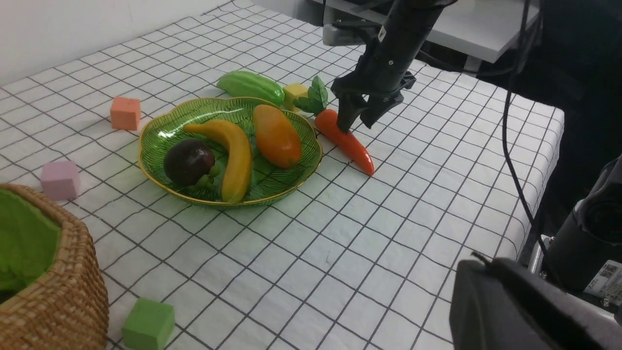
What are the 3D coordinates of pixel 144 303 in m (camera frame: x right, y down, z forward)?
(-0.163, 0.118, 0.422)

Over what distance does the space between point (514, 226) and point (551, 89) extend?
1.10 metres

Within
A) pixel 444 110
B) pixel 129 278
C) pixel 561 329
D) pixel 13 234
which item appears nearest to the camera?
pixel 561 329

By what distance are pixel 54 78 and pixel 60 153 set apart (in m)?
0.24

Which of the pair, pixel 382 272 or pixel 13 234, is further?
pixel 382 272

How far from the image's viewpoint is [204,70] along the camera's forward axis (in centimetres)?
88.8

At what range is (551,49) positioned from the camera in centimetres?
146.8

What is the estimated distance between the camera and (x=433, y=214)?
62.4 cm

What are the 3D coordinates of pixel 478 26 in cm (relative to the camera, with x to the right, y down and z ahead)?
(48.9, -45.9, 131.7)

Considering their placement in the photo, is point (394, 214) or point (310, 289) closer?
point (310, 289)

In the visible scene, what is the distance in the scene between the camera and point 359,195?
2.099 feet

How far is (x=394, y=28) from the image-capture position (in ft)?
1.70

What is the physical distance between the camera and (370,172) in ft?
2.20

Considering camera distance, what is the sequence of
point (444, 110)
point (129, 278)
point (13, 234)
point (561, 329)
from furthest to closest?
1. point (444, 110)
2. point (129, 278)
3. point (13, 234)
4. point (561, 329)

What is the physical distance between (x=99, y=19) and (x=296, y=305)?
71.1 centimetres

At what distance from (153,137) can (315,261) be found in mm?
303

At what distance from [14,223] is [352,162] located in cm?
45.1

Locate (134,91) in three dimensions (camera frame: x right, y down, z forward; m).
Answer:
(-0.324, -0.161, 0.794)

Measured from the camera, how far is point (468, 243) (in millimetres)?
586

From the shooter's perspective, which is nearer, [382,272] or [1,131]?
[382,272]

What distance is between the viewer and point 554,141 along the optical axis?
32.18 inches

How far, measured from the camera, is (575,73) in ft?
4.73

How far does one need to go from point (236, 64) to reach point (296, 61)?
0.13 metres
